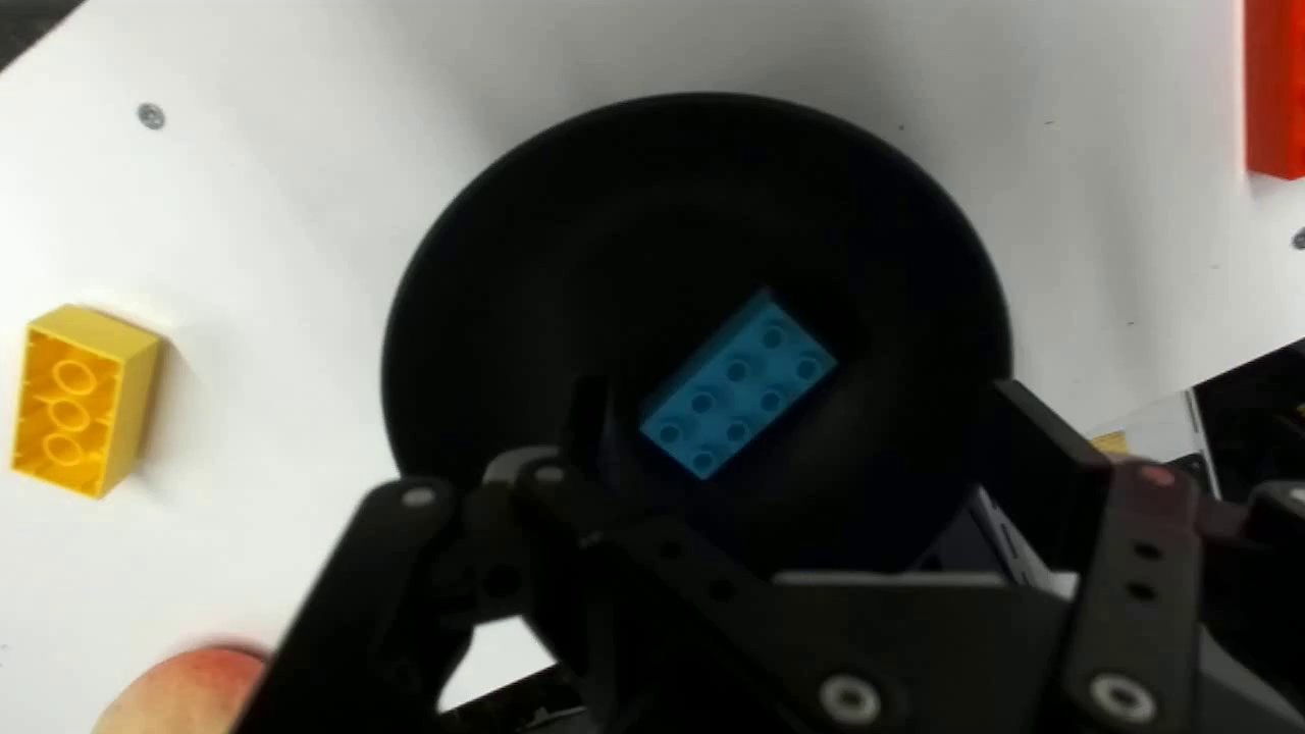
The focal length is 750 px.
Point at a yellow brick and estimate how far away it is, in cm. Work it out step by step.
Position in the image: (88, 402)
Opposite edges: (59, 486), (103, 312)
Size in the image = sqrt((103 - 59)^2 + (486 - 312)^2) = 179 px
Real size: about 6.6 cm
Distance from the camera = focal length * real size / size in the image = 750 * 6.6 / 179 = 27.7 cm
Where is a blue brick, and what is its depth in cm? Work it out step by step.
Position in the image: (740, 387)
Opposite edges: (669, 456), (800, 325)
Size in the image = sqrt((800 - 669)^2 + (456 - 325)^2) = 185 px
Real size: about 6.0 cm
Distance from the camera = focal length * real size / size in the image = 750 * 6.0 / 185 = 24.3 cm
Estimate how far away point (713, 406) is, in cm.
23.4
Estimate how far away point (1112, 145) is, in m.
0.227
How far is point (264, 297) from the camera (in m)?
0.257
